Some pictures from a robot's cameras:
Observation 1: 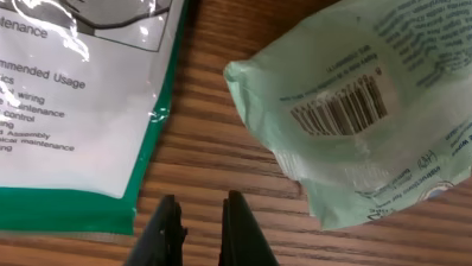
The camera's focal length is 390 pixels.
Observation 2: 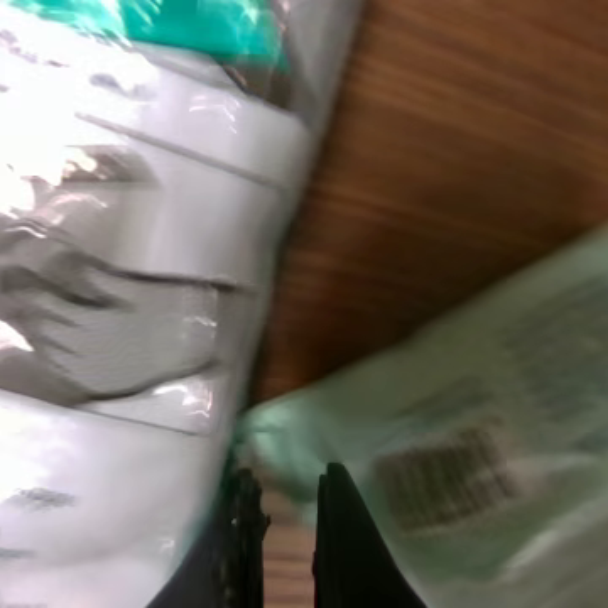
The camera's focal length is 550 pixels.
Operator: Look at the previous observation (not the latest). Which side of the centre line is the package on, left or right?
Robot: right
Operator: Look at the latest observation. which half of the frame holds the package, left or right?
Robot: left
